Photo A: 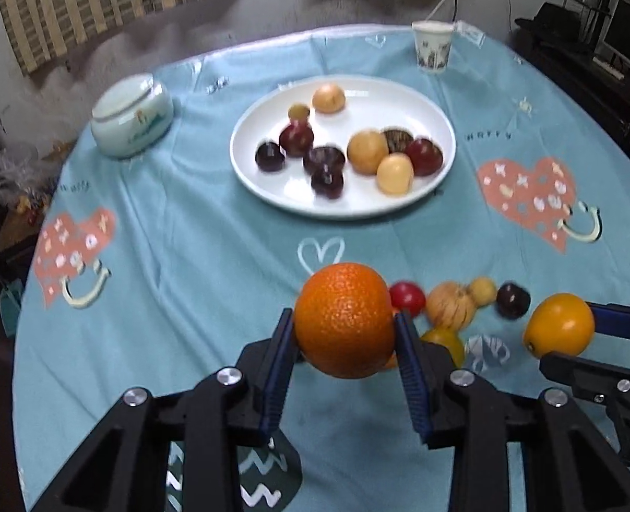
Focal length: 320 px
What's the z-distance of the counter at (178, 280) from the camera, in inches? 11.3 inches
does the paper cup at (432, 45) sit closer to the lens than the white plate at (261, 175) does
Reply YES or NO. NO
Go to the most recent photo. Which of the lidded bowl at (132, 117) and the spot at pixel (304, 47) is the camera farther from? the spot at pixel (304, 47)
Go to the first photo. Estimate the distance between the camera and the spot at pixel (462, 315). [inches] 8.6 inches
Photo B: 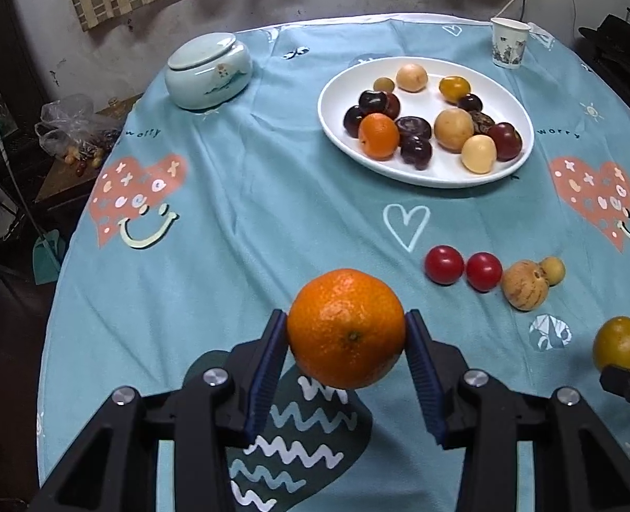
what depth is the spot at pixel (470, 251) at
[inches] 10.1 inches
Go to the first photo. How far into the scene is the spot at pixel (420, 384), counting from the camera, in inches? 3.1 inches
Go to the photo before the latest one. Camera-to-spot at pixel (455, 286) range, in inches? 9.2 inches
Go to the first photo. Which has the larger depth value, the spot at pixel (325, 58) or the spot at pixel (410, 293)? the spot at pixel (325, 58)
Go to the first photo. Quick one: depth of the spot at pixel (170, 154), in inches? 15.3 inches
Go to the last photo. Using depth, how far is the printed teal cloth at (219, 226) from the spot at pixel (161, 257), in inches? 2.6 inches
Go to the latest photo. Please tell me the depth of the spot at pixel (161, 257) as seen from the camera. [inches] 11.5 inches
